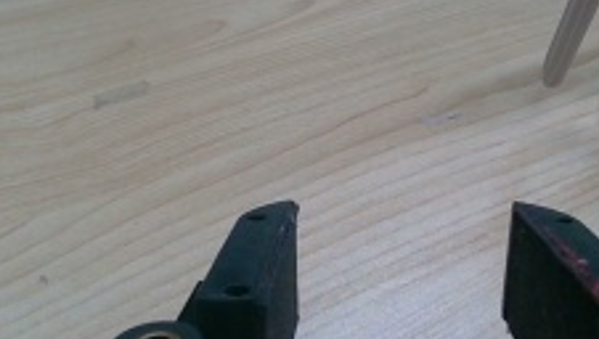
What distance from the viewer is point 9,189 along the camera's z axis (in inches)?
7.63

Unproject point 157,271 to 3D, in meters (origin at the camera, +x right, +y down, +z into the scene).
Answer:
(-0.040, 0.029, 0.167)

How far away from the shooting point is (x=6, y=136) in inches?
8.45

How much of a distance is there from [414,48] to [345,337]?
16.0 cm

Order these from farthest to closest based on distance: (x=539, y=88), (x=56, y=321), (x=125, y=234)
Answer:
(x=539, y=88) → (x=125, y=234) → (x=56, y=321)

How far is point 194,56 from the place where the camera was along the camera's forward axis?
25.9cm

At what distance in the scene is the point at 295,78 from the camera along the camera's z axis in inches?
9.71

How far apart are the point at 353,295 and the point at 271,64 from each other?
0.420ft

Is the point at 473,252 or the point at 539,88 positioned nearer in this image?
the point at 473,252

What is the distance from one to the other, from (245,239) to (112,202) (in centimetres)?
11.2

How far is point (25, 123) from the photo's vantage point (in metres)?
0.221

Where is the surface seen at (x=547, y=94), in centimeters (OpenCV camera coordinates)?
(10.6, -3.2, 24.0)

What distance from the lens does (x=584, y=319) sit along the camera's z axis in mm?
71

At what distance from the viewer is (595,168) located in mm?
202

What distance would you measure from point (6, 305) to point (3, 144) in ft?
0.242

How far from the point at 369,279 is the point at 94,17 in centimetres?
19.8

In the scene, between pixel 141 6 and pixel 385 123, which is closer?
pixel 385 123

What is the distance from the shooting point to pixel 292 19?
287mm

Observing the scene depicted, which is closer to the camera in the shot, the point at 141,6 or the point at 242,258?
the point at 242,258

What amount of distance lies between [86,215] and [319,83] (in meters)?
0.108

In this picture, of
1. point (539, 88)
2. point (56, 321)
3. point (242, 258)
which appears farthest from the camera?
point (539, 88)

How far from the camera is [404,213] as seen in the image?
0.185 metres

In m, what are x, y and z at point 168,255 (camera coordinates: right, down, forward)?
(-0.038, 0.026, 0.171)
